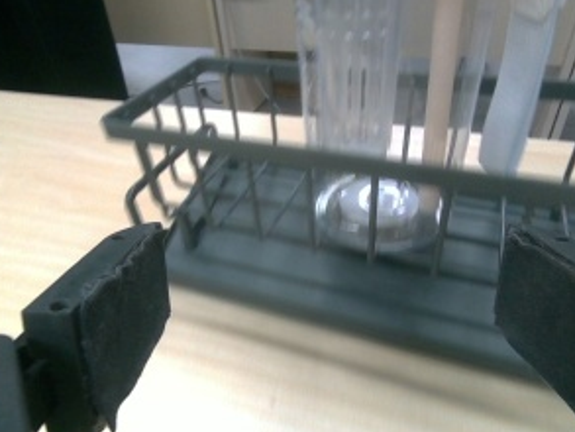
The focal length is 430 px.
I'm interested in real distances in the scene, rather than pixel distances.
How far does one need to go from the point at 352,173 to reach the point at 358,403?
102mm

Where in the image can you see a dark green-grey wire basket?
[387, 165]

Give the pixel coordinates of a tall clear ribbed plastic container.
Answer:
(352,48)

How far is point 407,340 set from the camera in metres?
0.198

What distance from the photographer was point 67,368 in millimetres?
60

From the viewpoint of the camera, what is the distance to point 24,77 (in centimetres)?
122.7

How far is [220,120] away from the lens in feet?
1.380

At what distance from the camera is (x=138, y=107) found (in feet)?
0.695

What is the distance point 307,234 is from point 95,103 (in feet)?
1.191

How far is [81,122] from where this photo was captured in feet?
1.453

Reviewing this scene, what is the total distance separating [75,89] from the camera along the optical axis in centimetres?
127.9

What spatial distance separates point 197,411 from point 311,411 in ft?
0.167

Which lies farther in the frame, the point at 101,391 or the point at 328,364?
the point at 328,364

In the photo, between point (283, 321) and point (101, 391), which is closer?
point (101, 391)

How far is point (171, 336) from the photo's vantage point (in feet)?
0.730

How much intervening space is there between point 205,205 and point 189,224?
21 mm

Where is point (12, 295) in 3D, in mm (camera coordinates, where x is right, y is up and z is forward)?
(-165, -48, 256)

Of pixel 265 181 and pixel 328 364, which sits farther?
pixel 265 181

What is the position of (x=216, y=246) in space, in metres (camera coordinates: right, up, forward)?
(-0.040, -0.017, 0.244)
